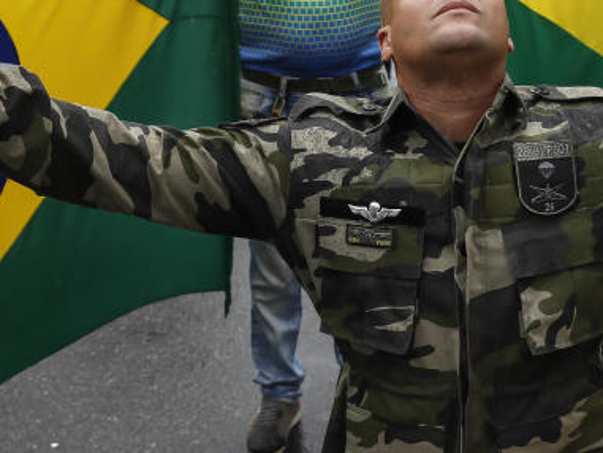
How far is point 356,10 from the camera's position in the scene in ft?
10.4

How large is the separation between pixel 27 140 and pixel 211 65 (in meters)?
1.48

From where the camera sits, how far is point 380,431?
195cm

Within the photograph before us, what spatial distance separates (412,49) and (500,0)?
206mm

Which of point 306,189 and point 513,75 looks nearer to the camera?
point 306,189

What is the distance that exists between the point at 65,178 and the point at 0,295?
1028mm

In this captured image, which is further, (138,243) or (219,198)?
(138,243)

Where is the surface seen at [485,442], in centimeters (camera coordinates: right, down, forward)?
(34, 40, 187)

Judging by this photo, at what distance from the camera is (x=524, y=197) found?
1869 millimetres

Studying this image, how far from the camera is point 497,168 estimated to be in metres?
1.90

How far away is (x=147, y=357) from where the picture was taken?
4.51m

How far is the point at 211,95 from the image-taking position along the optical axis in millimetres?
3199

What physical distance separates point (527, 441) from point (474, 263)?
1.14 feet

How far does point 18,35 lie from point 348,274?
125 centimetres

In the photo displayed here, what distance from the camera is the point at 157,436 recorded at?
3837 mm

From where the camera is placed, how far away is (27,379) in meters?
4.34

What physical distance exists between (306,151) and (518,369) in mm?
576

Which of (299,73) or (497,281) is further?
(299,73)

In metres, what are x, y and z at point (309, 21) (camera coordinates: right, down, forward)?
(0.03, -0.61, 3.14)

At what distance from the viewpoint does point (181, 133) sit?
198 cm

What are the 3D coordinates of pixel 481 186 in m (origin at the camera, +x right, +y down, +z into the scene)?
(0.33, -0.07, 1.88)
